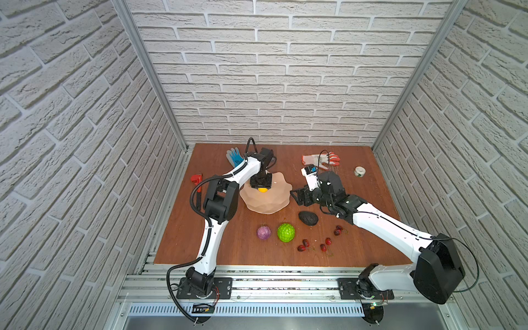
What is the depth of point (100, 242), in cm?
64.9
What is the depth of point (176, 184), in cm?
108.2
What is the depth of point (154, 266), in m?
0.820
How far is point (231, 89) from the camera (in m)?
0.994
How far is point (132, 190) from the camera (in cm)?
79.9
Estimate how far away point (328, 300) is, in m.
0.738
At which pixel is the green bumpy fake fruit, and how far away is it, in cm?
(286, 232), 83.2 cm
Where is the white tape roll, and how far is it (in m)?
(359, 171), 1.101 m
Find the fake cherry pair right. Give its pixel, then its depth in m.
(338, 228), 0.896 m
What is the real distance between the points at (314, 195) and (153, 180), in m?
0.752
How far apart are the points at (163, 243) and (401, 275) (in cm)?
88.2
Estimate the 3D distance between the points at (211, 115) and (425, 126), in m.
1.048
